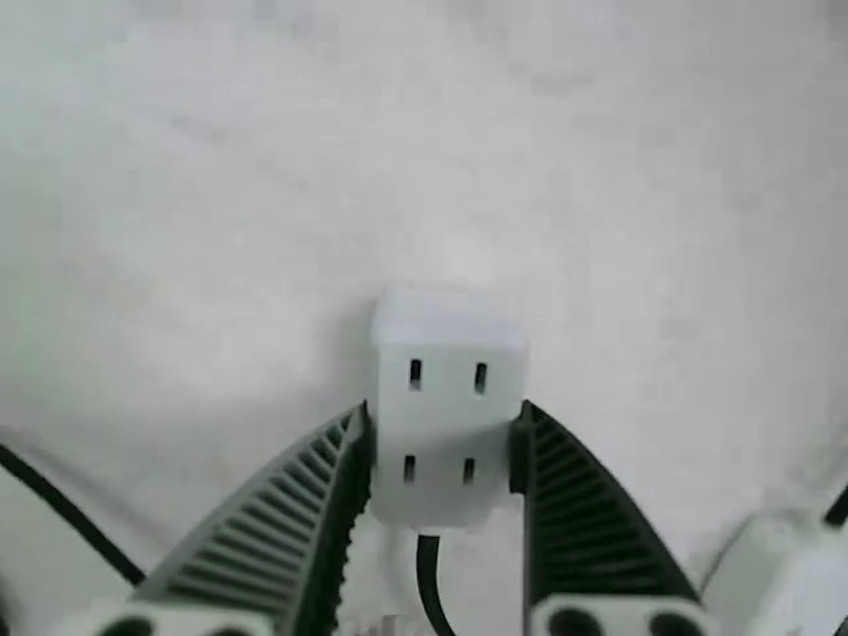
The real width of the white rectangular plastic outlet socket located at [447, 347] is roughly 3 cm.
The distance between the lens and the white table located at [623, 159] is 11 cm.
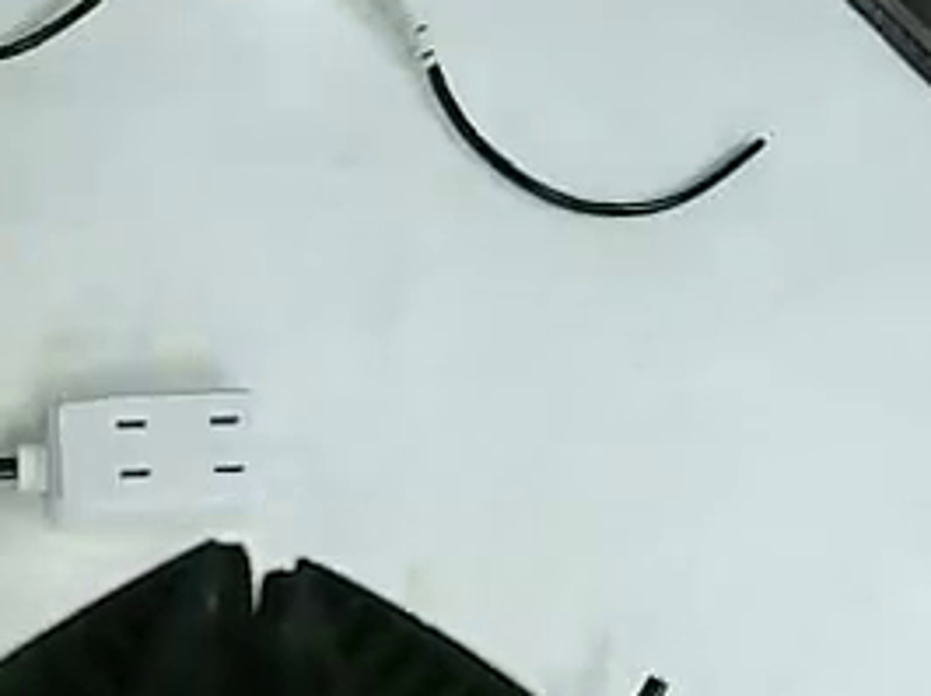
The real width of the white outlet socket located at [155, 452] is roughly 3 cm.
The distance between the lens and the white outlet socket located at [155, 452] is 39 cm.
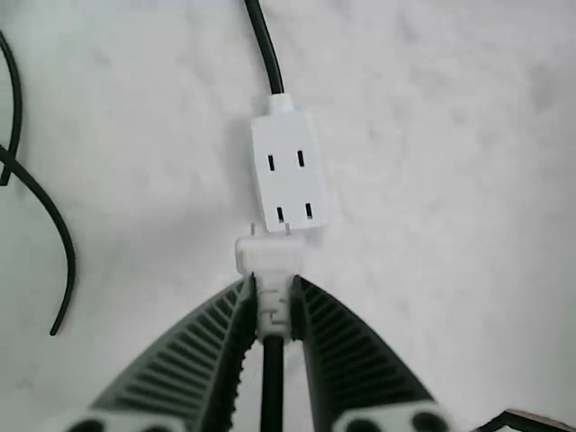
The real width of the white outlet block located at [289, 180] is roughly 3 cm.
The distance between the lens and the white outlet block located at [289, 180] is 17 cm.
